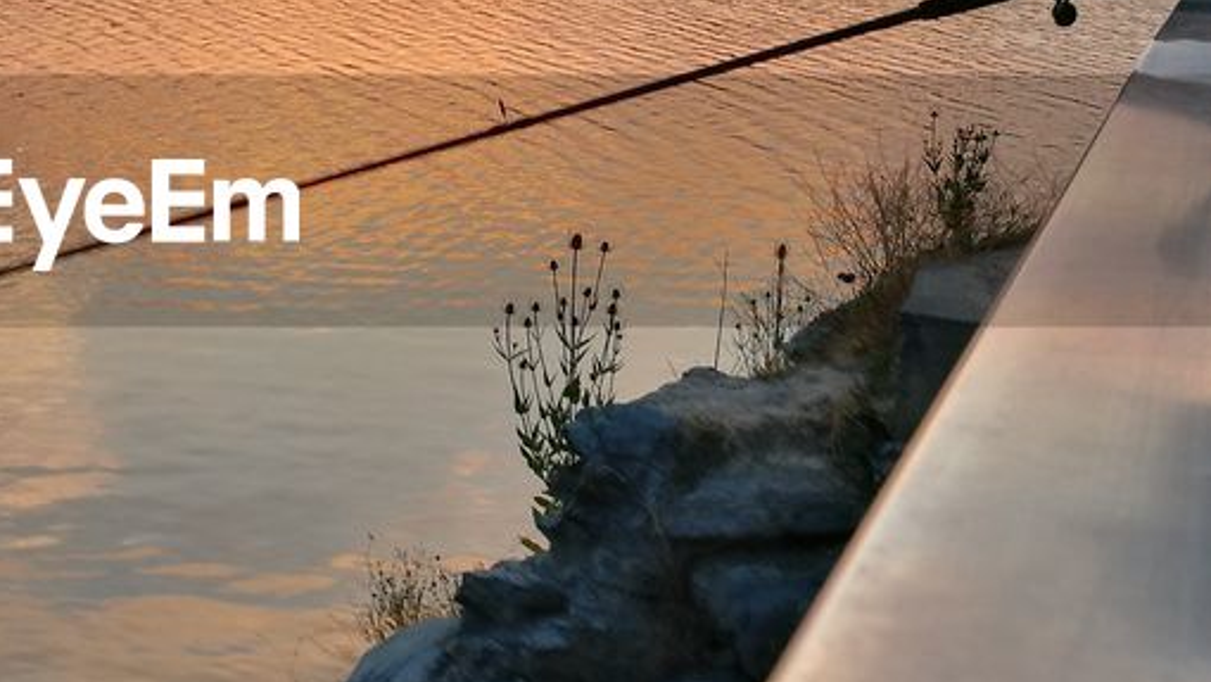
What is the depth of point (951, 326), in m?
4.676
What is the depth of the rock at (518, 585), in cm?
606.2
